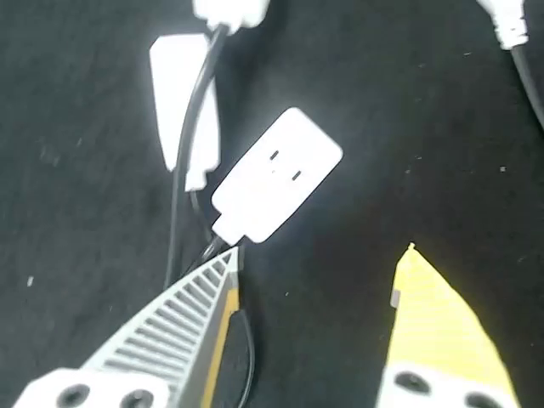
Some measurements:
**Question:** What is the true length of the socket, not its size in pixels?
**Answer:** 0.059 meters.

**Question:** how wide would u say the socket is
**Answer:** 0.029 meters.

